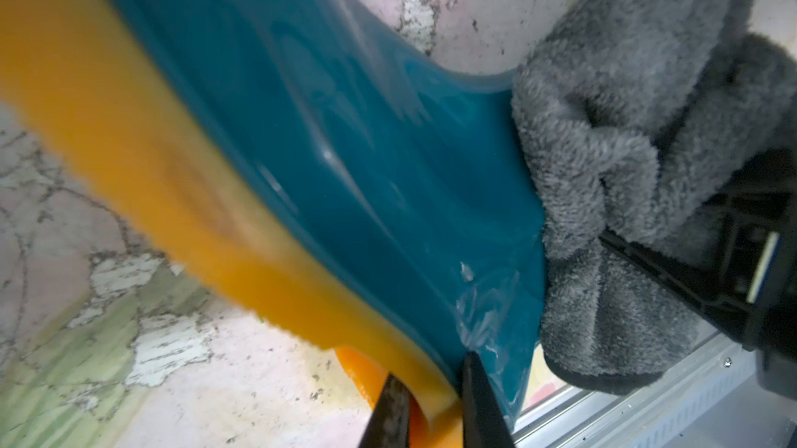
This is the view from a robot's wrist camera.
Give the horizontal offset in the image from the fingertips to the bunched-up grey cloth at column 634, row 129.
Probably 7.0 centimeters to the right.
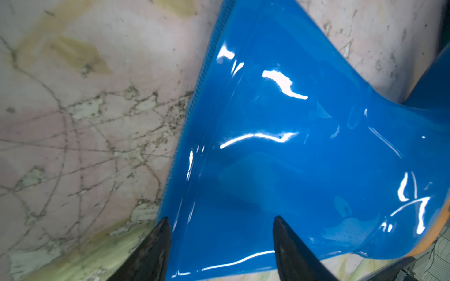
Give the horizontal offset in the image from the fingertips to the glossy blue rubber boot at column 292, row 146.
Probably 5.2 centimeters to the right.
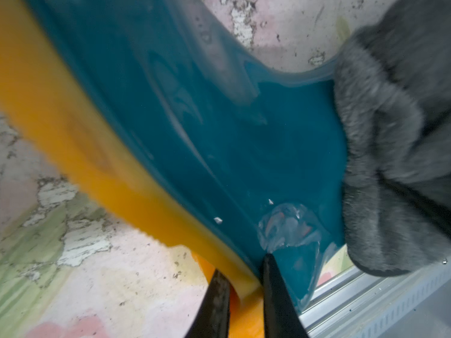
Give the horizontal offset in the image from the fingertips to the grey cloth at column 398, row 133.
Probably 6.9 centimeters to the right.
